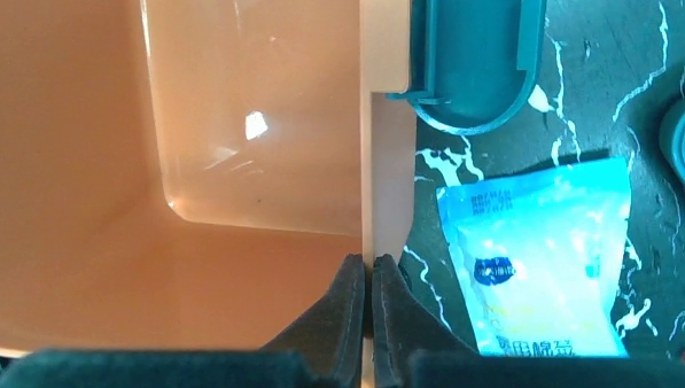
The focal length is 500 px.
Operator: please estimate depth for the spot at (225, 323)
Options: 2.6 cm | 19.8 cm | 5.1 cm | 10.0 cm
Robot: 19.8 cm
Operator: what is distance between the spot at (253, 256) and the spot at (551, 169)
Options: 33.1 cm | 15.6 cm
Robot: 15.6 cm
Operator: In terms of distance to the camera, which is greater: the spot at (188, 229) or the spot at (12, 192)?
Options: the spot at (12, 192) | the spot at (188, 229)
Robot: the spot at (188, 229)
